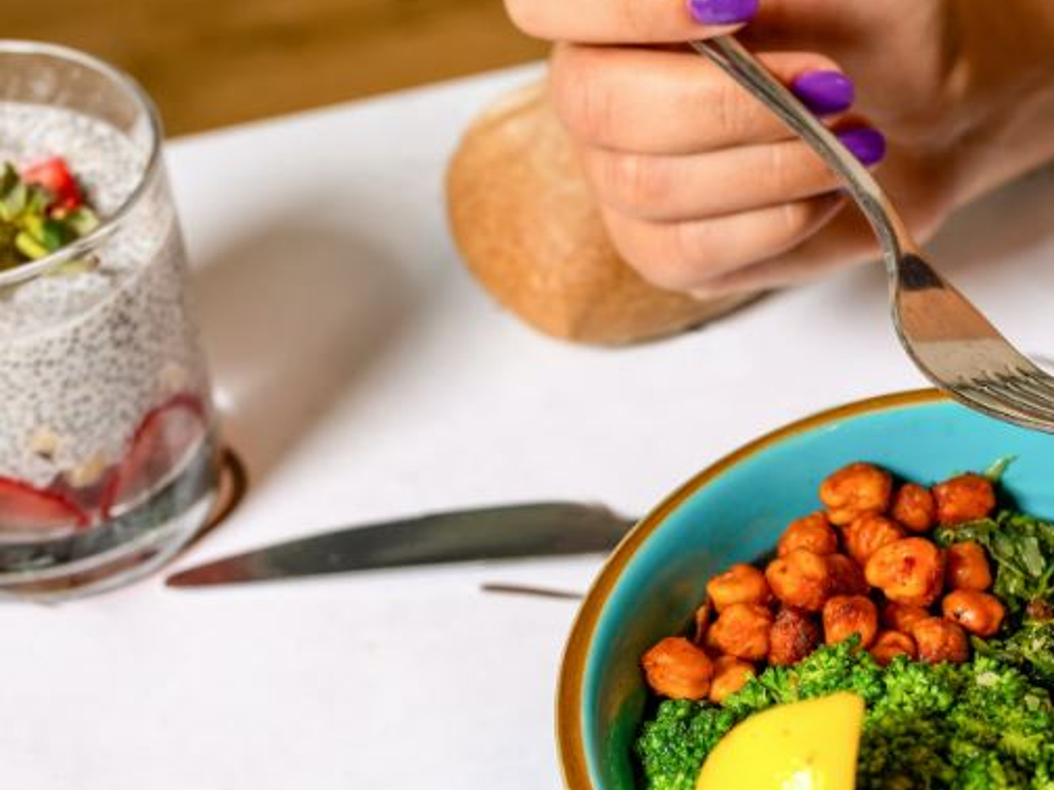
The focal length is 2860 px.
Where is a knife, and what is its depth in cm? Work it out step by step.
Pixel: (425, 544)
Endpoints: (166, 582), (630, 519)
Apparent size = sqrt((630 - 166)**2 + (582 - 519)**2) = 468 px
Real size ~ 10.7 cm
Depth = focal length * real size / apparent size = 2860 * 10.7 / 468 = 65.4 cm
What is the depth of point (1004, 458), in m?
0.578
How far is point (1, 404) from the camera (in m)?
0.604
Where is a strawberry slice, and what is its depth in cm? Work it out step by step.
Pixel: (155, 450)
Endpoints: (103, 515), (197, 396)
Apparent size = sqrt((197 - 103)**2 + (515 - 396)**2) = 152 px
Real size ~ 3.4 cm
Depth = focal length * real size / apparent size = 2860 * 3.4 / 152 = 64.0 cm
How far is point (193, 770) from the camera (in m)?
0.611
